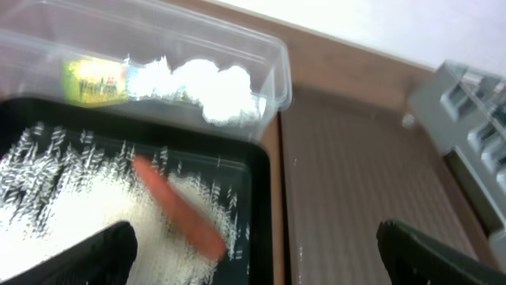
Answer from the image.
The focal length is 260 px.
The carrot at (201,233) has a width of twenty-one millimetres.
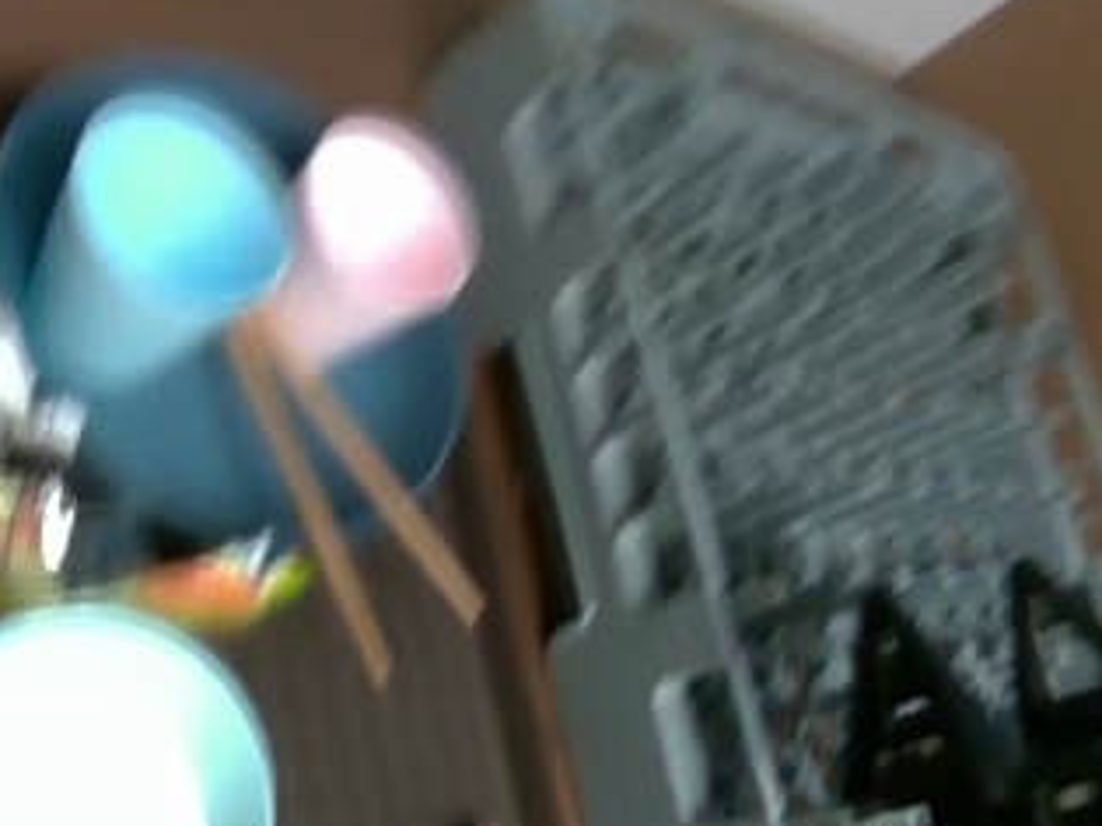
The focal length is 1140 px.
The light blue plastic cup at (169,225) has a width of seventy-two millimetres.
